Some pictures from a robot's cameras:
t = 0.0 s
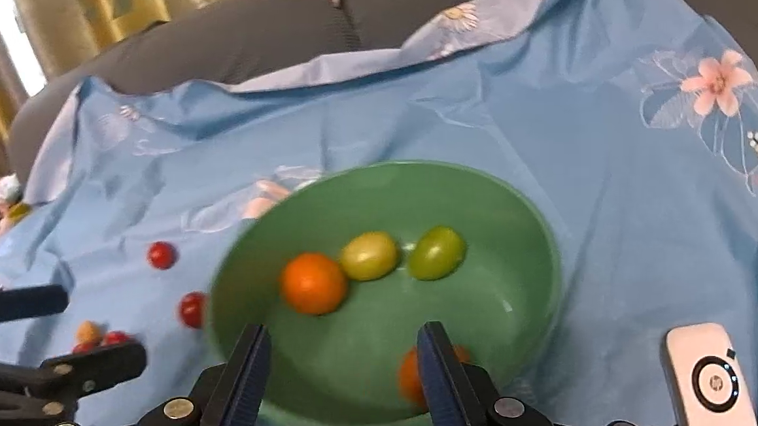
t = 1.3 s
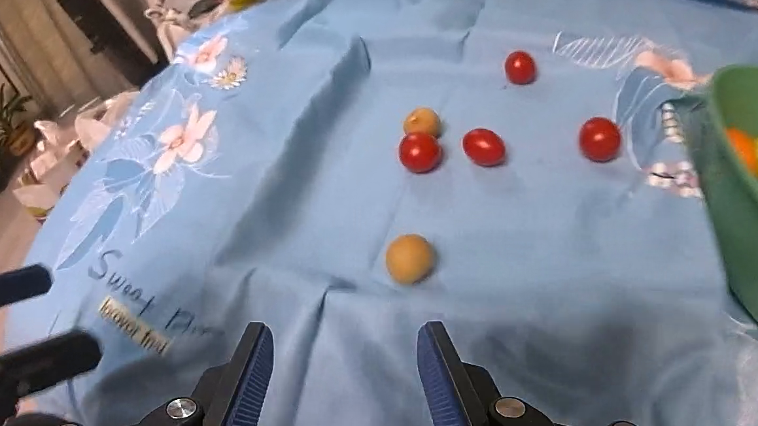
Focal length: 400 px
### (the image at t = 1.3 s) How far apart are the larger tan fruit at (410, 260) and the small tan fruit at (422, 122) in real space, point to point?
11.8 cm

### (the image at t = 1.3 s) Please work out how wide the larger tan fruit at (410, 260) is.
2.7 cm

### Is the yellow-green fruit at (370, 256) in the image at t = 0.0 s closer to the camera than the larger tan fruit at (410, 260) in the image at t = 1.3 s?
no

